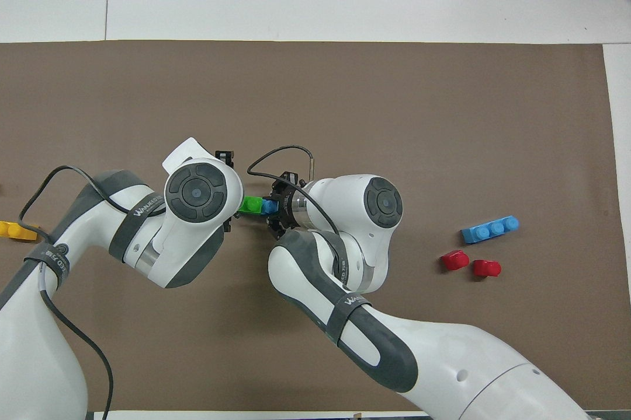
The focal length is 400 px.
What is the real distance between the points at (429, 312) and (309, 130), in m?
0.464
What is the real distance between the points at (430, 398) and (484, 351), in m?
0.070
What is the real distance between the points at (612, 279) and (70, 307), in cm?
113.5
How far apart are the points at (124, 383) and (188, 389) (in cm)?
13.2
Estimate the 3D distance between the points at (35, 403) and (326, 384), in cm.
60.2
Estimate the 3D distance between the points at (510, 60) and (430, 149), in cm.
27.3
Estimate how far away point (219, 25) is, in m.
0.907
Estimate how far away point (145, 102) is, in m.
0.885
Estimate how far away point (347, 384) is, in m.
0.816
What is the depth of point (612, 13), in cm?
91.4
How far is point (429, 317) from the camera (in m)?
0.836
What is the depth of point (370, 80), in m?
0.890
